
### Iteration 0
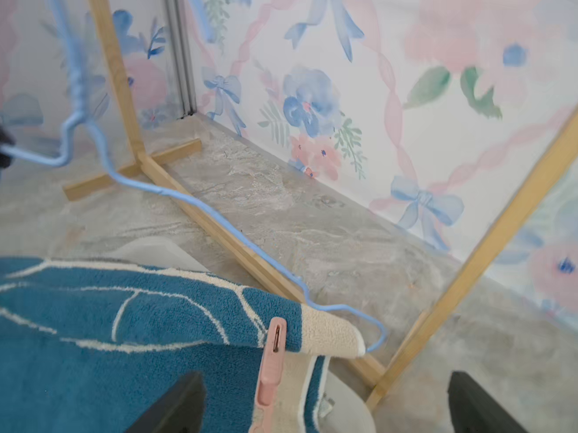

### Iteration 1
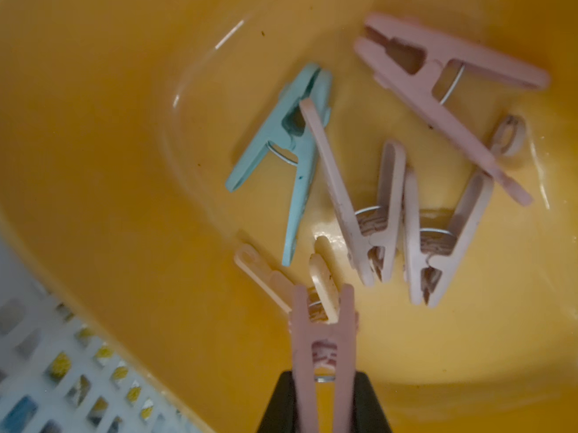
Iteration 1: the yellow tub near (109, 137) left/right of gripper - Left
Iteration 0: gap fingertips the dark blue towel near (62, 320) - 20.3 cm
